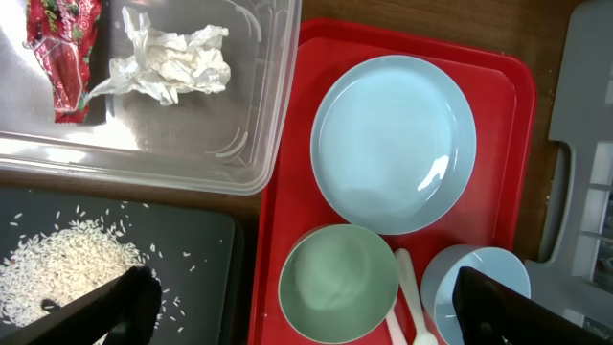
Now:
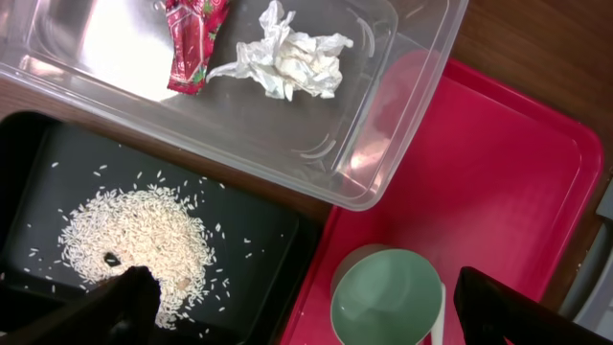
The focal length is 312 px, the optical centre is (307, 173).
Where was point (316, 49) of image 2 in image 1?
[188, 45]
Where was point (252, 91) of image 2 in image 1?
[148, 104]
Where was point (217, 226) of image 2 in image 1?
[152, 247]
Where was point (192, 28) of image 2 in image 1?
[66, 57]
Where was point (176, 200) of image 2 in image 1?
[103, 231]
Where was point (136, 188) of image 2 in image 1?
[58, 228]
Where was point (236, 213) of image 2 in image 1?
[166, 229]
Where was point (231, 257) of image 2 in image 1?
[174, 274]
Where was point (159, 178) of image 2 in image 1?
[79, 213]
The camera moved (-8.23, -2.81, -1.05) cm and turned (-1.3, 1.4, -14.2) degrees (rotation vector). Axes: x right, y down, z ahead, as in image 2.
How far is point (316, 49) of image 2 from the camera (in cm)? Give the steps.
Match in image 1: (188, 45)
Lens distortion: small
With the camera's turn undone = (188, 45) rotated by (1.3, -1.4, 14.2) degrees = (215, 9)
Parallax in x = 215 - 316 = -101 px
Pixels from centre = 215 - 307 = -92 px
Depth = (focal length × move right - pixels from centre × move ahead) / parallax = (312 × (-8.23) - (-92) × (-1.05)) / (-101) = (-2567.76 - 96.6) / (-101) = -2664.36 / (-101) = 26.4 cm
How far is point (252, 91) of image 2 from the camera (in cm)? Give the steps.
Match in image 1: (148, 104)
Lens distortion: small
With the camera's turn undone = (148, 104) rotated by (1.3, -1.4, 14.2) degrees = (160, 57)
Parallax in x = 160 - 252 = -92 px
Pixels from centre = 160 - 307 = -147 px
Depth = (focal length × move right - pixels from centre × move ahead) / parallax = (312 × (-8.23) - (-147) × (-1.05)) / (-92) = (-2567.76 - 154.35) / (-92) = -2722.11 / (-92) = 29.6 cm
